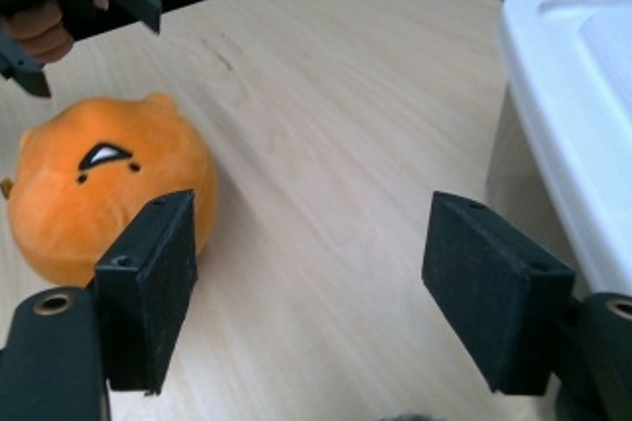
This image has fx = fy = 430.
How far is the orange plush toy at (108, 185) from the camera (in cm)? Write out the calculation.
Actual size ≈ 11.7 cm
Opposite edges: (9, 215), (209, 155)
Size in the image = sqrt((209 - 9)^2 + (215 - 155)^2) = 209 px
Depth = focal length * actual size / size in the image = 430 * 11.7 / 209 = 24.1 cm
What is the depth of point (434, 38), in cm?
47.1
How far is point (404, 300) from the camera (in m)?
0.262
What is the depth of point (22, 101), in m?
0.476
